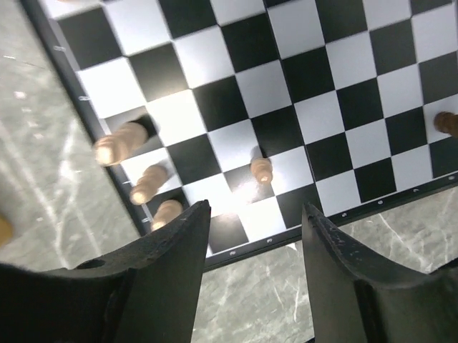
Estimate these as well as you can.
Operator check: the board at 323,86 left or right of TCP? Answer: Right
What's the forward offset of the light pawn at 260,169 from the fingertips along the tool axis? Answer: 5.5 centimeters
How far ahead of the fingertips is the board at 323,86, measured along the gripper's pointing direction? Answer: 10.5 centimeters
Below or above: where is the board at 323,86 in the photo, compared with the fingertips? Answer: Above
